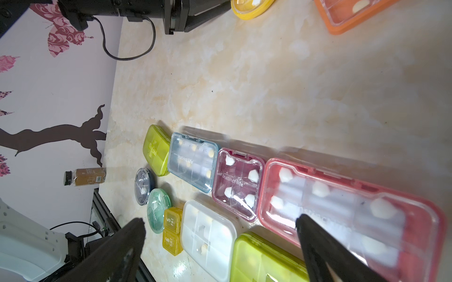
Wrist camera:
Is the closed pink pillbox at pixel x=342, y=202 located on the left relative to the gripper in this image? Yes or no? no
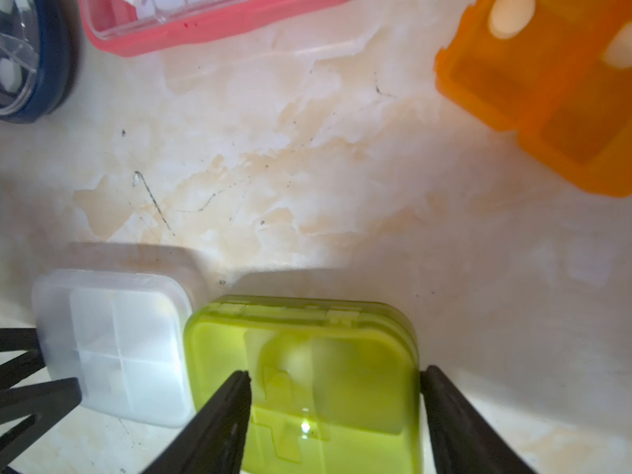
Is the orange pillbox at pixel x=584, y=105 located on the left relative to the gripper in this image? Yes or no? no
